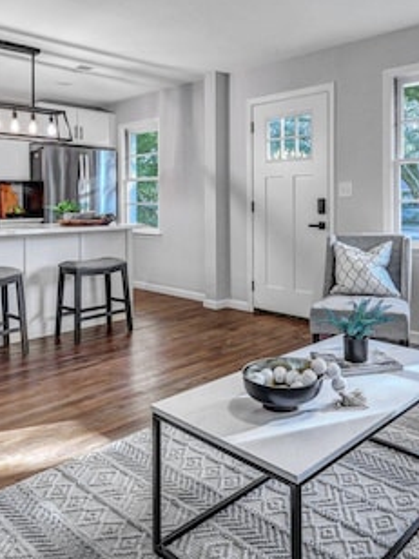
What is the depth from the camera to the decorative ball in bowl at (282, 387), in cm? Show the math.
Opposite edges: (242, 382), (324, 382)
Physical span parallel to the image plane ≈ 25.6 cm
Span in pixels = 324 − 242 = 82 px
Focal length ≈ 520 px
Depth = focal length × physical span / span in pixels = 520 × 25.6 / 82 = 162.3 cm
